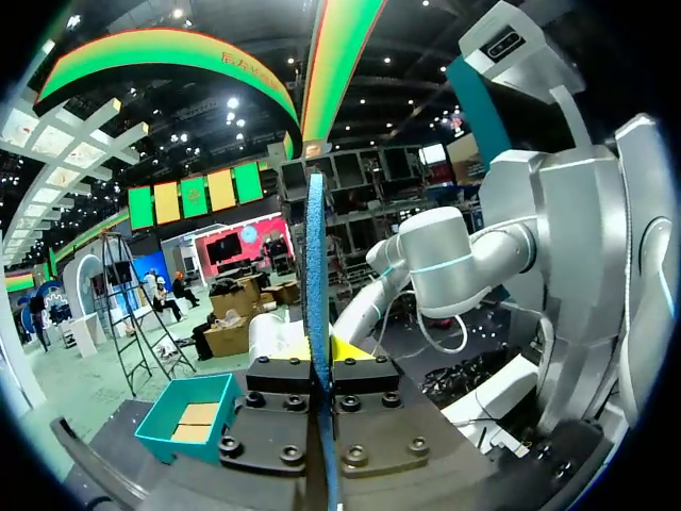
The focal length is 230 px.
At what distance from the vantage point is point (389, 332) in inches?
93.44

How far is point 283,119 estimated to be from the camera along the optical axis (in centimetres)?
478.2

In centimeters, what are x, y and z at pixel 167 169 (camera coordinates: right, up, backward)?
(-554.3, 284.8, -569.1)

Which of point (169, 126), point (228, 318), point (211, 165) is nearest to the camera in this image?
point (228, 318)

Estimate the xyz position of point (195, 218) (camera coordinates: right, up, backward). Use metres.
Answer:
(-4.451, 1.160, -6.292)

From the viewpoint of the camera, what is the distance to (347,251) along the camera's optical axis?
2.480 m

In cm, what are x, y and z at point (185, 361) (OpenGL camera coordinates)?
(-197.4, -143.8, -231.0)

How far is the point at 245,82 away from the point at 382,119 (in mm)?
5059

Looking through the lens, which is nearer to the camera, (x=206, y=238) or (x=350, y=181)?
(x=350, y=181)

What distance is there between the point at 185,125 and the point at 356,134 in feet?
17.535

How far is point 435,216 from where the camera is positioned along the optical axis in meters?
0.313

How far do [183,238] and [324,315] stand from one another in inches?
302.76

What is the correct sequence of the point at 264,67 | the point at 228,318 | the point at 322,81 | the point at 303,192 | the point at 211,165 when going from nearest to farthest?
the point at 303,192 < the point at 228,318 < the point at 264,67 < the point at 322,81 < the point at 211,165

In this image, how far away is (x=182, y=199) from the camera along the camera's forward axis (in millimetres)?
6119

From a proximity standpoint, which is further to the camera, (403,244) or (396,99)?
(396,99)

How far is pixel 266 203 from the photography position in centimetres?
675.7

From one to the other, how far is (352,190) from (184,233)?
6.318 metres

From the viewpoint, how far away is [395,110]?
611.9 cm

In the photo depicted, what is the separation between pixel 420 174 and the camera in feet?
7.998

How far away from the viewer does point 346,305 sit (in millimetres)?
2411

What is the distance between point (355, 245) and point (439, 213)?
221.9 centimetres

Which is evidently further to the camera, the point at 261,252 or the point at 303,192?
the point at 261,252

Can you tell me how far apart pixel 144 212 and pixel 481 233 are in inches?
333.67
